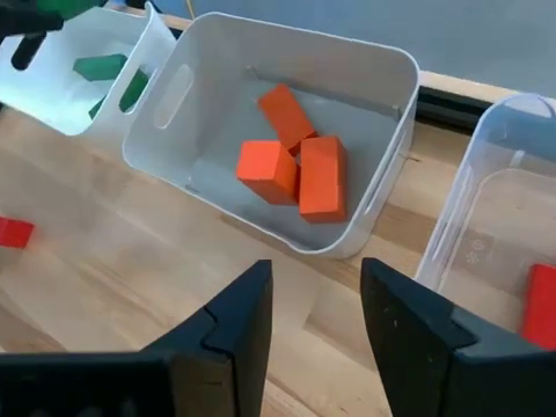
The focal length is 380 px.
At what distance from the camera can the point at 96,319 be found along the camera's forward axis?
0.36m

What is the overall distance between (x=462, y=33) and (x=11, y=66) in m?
0.46

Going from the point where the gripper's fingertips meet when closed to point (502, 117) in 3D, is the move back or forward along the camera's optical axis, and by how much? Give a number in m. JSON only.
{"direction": "forward", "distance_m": 0.101}

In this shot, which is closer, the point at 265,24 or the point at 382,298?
the point at 382,298

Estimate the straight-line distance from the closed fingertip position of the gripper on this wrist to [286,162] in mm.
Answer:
174

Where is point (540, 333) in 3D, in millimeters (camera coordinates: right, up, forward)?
(155, -74, 217)

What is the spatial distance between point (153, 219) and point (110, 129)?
93 millimetres

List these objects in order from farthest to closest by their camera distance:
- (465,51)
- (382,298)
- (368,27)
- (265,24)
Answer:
(368,27) → (465,51) → (265,24) → (382,298)

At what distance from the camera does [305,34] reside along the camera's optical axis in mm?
259

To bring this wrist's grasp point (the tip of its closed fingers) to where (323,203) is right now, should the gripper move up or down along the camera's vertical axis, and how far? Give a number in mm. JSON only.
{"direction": "up", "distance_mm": 23}

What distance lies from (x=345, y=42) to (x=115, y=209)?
11.05 inches

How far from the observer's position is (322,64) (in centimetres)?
28.4

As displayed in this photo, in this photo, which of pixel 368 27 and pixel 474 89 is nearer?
pixel 474 89

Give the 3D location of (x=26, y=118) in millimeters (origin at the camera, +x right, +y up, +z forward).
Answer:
(-332, 118, 496)

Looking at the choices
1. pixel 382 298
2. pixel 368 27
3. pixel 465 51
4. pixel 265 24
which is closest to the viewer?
pixel 382 298

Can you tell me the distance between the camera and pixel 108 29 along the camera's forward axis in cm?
45.8

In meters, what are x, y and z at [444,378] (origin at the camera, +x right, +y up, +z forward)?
(0.027, -0.028, 0.060)

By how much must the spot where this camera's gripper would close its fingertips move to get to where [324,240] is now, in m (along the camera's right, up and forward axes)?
(0.025, -0.006, 0.192)

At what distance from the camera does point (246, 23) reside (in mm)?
285

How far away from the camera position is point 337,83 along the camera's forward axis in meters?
0.30

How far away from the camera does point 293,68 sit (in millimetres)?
313

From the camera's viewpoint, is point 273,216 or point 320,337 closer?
point 320,337

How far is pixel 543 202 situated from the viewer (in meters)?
0.25

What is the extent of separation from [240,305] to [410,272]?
0.729 ft

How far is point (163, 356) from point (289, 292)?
269 mm

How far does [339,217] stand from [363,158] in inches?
2.18

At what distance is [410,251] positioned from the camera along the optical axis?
275 millimetres
